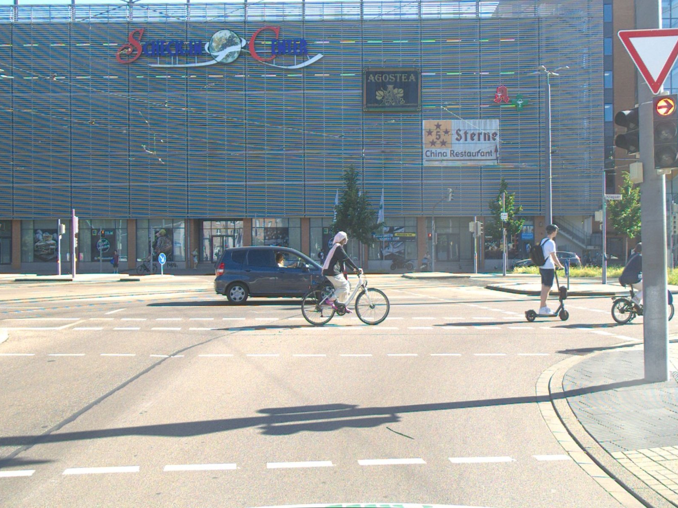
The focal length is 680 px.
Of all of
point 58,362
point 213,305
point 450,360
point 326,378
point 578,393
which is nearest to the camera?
point 578,393

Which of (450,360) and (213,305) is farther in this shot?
(213,305)

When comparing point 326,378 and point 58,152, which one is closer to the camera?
point 326,378

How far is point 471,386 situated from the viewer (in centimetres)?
793

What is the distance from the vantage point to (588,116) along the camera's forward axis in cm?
6243

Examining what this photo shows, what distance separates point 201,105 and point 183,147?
4.06 metres

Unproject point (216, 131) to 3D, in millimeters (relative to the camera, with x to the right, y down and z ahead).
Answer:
(-11310, -10809, 63111)

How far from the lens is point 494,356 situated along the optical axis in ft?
33.5

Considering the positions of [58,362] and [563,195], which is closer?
[58,362]

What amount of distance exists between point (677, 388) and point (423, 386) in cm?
277

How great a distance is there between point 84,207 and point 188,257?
10.5 meters

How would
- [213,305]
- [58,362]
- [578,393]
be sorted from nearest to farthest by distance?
1. [578,393]
2. [58,362]
3. [213,305]

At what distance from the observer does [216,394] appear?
727 cm

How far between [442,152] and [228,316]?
49.6m

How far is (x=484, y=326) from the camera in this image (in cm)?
1366

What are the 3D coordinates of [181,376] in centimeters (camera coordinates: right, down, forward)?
(-190, 141, 828)

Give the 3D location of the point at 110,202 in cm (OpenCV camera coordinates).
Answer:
(-2094, -452, 6295)

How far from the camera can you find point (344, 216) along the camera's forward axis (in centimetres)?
5413

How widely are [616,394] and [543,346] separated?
3.91m

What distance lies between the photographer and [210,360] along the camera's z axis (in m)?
9.43

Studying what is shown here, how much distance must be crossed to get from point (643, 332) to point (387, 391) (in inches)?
294

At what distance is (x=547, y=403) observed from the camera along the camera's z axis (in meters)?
7.16

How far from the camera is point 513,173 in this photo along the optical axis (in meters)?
62.2
